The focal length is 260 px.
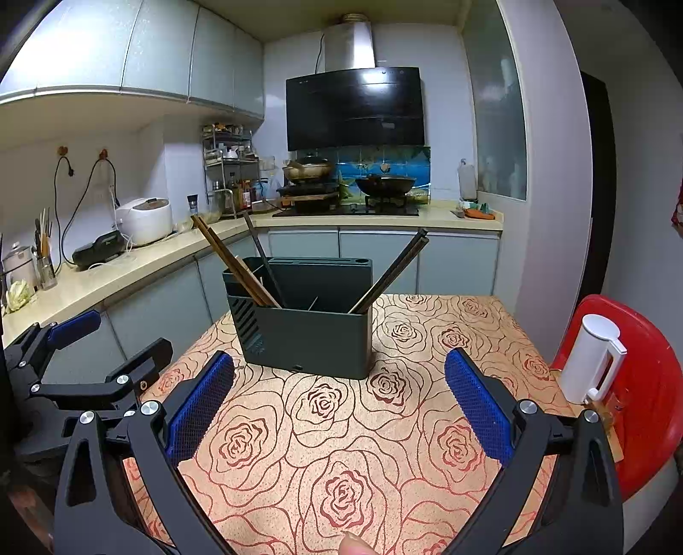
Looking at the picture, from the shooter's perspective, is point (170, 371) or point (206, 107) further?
point (206, 107)

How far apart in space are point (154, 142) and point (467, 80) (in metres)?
1.897

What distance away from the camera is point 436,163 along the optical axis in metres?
1.455

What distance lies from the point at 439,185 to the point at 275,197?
107.7cm

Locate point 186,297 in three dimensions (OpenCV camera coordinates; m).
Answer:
(-0.563, 0.064, 0.857)

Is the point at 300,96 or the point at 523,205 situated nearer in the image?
the point at 523,205

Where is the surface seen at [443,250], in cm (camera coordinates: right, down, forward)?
(46.9, -13.1, 111.2)

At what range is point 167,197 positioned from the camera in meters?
1.106

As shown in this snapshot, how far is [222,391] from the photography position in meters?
0.099

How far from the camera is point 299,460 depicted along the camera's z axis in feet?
0.802

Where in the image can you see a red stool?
(653, 384)

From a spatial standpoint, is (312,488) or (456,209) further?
(456,209)

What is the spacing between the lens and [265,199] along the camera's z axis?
1490 millimetres

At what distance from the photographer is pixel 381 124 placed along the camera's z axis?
4.413 ft

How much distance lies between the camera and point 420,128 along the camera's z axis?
4.284 feet

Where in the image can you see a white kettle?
(591,358)

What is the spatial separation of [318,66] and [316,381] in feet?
6.128

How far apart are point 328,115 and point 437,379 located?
5.127 ft

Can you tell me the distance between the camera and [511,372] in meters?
0.339
